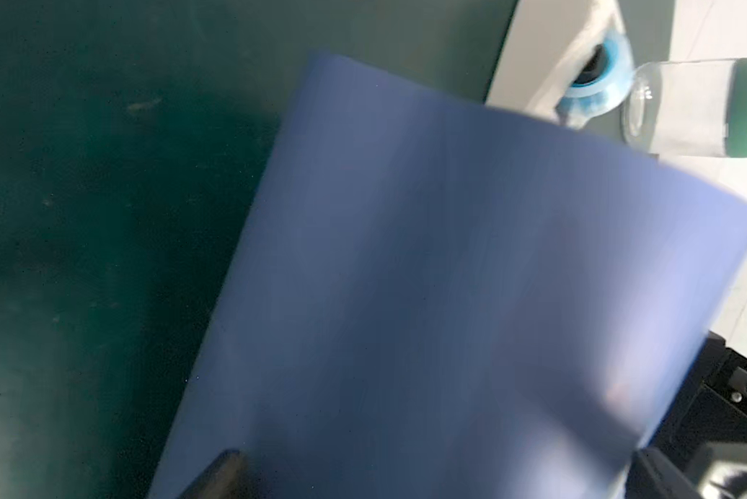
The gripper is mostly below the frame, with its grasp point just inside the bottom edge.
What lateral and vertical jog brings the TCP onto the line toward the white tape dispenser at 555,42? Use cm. Right by 6.7 cm and up by 4.4 cm
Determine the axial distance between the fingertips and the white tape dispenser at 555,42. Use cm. About 20.9 cm
